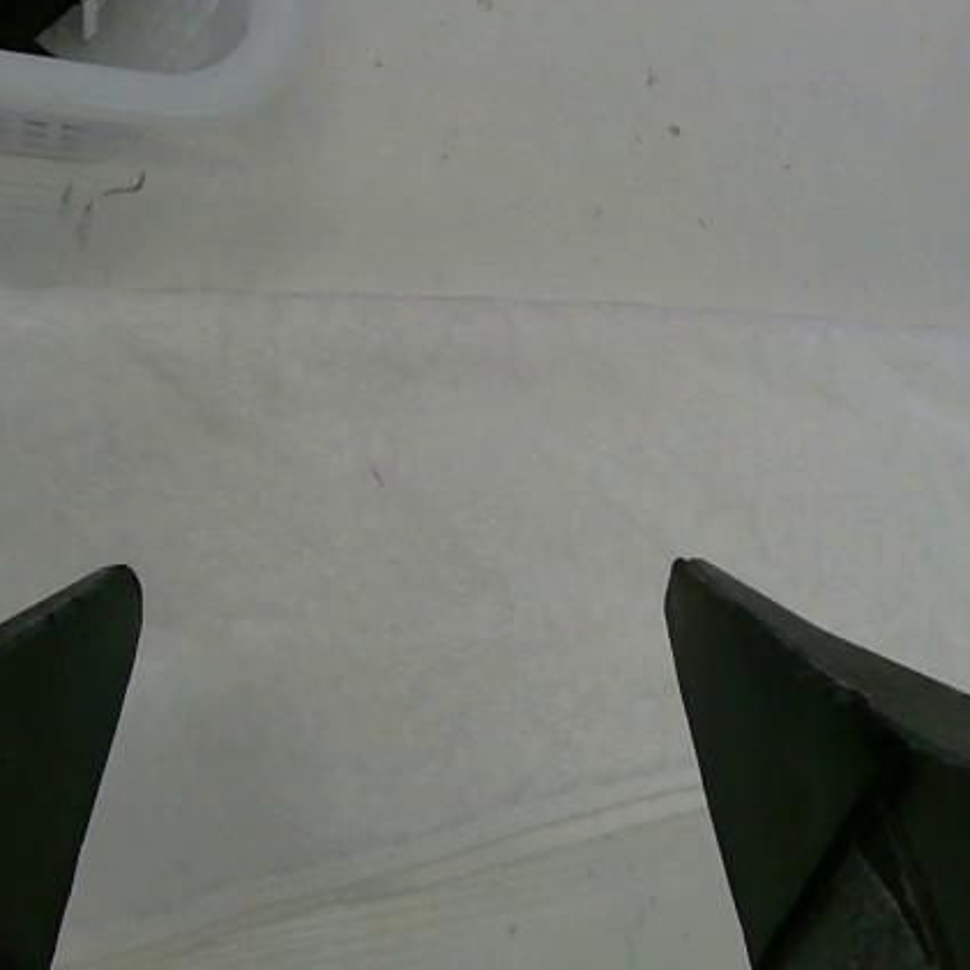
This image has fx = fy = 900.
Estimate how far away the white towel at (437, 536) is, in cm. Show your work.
Physical size ~ 19.6 cm
Endpoints: (428, 847), (444, 304)
Size in pixels = sqrt((444 - 428)**2 + (847 - 304)**2) = 543 px
Distance = focal length * physical size / size in pixels = 900 * 19.6 / 543 = 32.5 cm
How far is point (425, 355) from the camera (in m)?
0.342
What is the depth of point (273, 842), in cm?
27.7
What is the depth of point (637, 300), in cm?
39.5
